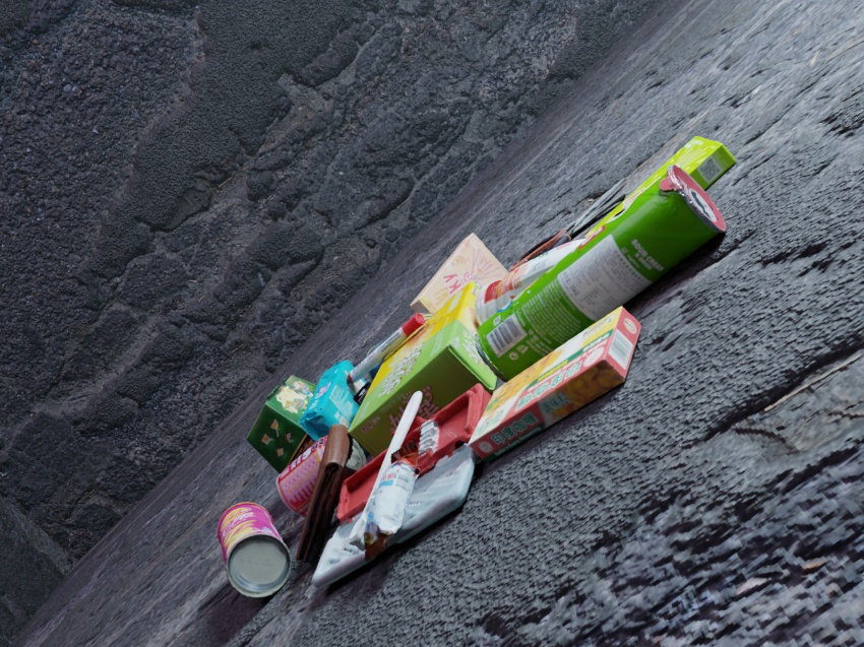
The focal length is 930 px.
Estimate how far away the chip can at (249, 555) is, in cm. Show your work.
Edge pixels: (253, 502), (253, 598)
Physical size parallel to the image plane ≈ 11.1 cm
Size in pixels = 598 - 502 = 96 px
Depth = focal length · physical size / size in pixels = 930 · 11.1 / 96 = 107.5 cm
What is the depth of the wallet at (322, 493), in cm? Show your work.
Edge pixels: (345, 425), (309, 562)
Physical size parallel to the image plane ≈ 14.7 cm
Size in pixels = √((345 - 309)² + (562 - 425)²) = 142 px
Depth = focal length · physical size / size in pixels = 930 · 14.7 / 142 = 96.3 cm
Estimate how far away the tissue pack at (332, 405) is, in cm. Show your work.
Edge pixels: (351, 361), (313, 440)
Physical size parallel to the image plane ≈ 11.0 cm
Size in pixels = √((351 - 313)² + (440 - 361)²) = 88 px
Depth = focal length · physical size / size in pixels = 930 · 11.0 / 88 = 116.2 cm
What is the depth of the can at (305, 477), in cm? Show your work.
Edge pixels: (282, 501), (355, 440)
Physical size parallel to the image plane ≈ 11.2 cm
Size in pixels = √((355 - 282)² + (501 - 440)²) = 95 px
Depth = focal length · physical size / size in pixels = 930 · 11.2 / 95 = 109.6 cm
